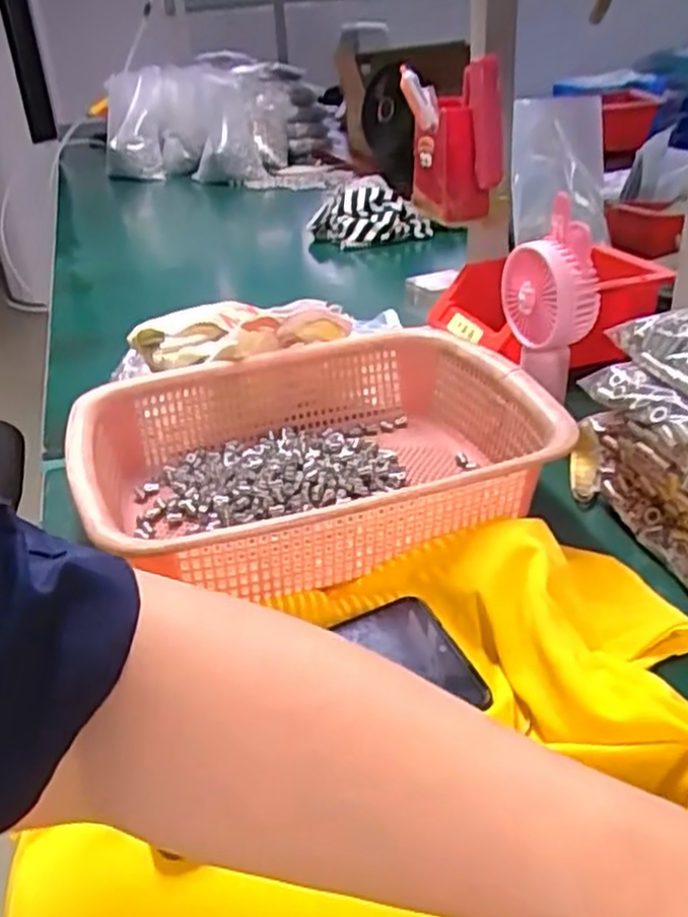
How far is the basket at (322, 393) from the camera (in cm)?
50.8
